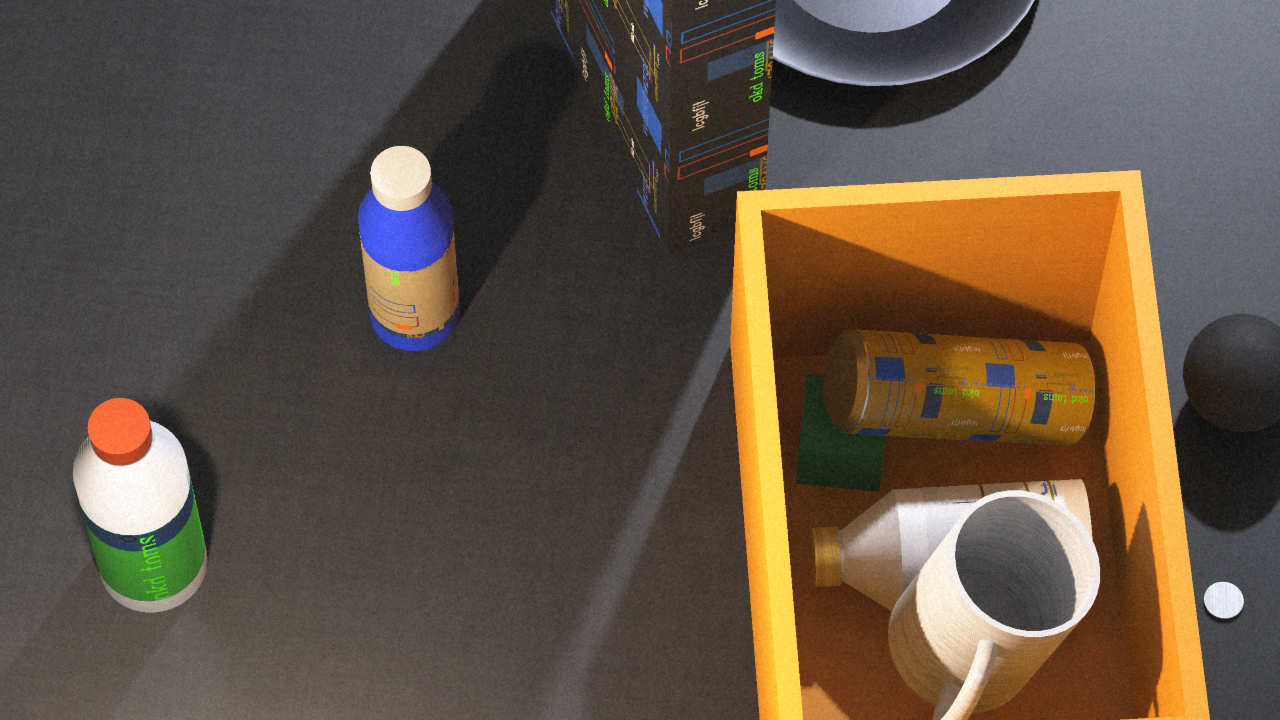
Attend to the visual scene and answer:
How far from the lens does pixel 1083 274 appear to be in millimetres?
2219

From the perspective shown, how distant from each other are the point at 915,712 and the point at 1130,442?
17.8 centimetres

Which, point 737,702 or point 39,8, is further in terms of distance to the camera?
point 39,8

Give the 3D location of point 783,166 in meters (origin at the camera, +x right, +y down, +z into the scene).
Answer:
(0.077, -0.104, 2.338)

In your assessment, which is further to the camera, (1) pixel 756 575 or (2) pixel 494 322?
(2) pixel 494 322

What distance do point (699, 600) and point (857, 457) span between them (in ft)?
0.361

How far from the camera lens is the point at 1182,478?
7.406 ft

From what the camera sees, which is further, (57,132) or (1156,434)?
(57,132)

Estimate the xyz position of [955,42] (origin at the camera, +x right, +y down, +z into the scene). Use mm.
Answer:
(172, -173, 2356)

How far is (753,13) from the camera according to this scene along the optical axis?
2.121 m

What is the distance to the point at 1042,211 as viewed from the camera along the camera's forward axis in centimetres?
215.4

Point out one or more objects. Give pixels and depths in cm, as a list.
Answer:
- mug (1011, 582): 215.4 cm
- can (960, 388): 218.6 cm

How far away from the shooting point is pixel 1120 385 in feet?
7.143

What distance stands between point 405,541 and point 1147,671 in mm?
391

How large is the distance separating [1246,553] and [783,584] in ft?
1.024

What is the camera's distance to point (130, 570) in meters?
2.175

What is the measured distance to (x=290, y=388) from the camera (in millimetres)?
2280

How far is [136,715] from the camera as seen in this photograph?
86.56 inches
